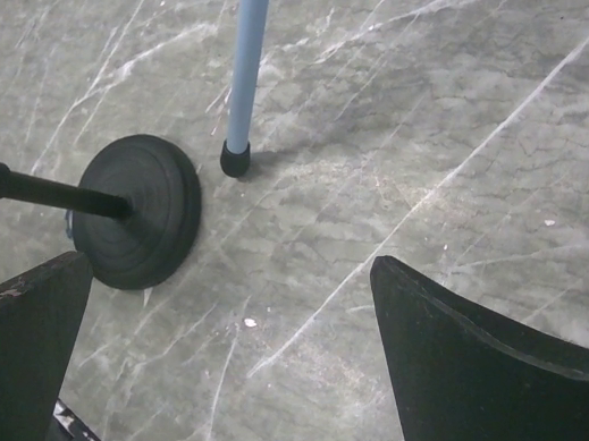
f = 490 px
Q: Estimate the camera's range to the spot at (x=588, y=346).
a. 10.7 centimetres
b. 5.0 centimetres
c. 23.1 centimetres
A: c. 23.1 centimetres
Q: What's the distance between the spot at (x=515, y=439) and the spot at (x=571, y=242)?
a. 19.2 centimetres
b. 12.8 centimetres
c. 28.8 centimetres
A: a. 19.2 centimetres
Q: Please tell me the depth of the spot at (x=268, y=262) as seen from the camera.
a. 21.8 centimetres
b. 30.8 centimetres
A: b. 30.8 centimetres
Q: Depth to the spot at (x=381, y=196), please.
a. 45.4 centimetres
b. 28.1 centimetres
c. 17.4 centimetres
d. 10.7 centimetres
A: b. 28.1 centimetres
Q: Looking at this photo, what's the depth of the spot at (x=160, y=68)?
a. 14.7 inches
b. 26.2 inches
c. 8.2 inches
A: a. 14.7 inches
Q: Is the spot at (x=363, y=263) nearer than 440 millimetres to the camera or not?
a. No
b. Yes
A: b. Yes
